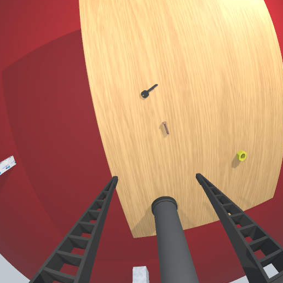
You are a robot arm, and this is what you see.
In camera coordinates, the key seen at (146, 92) has a depth of 38 cm.
Of the two, the bolt seen at (165, 127) and pixel (109, 178), the farther is pixel (109, 178).
Comparing how far the nut seen at (242, 156) and pixel (92, 195) are from the camera, the farther is pixel (92, 195).
In this image, the depth of pixel (131, 32) is roughly 33 cm.
